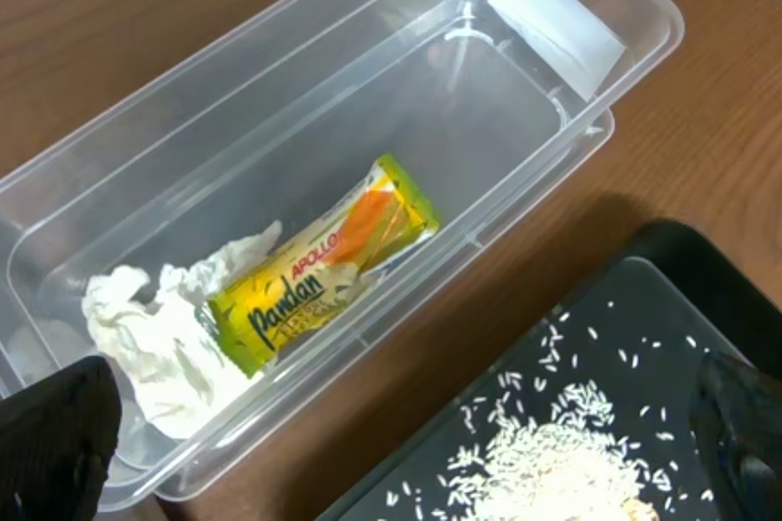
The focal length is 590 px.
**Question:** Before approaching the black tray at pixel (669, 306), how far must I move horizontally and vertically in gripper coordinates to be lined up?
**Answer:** right by 15.2 cm, then down by 11.9 cm

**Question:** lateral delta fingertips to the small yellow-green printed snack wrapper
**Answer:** left by 5.1 cm

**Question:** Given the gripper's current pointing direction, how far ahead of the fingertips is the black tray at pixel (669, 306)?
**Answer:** 19.8 cm

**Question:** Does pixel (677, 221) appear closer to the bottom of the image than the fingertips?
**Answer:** no

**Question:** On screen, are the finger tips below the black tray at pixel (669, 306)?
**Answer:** yes

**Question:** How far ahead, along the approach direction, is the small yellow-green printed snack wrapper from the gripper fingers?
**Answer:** 18.0 cm

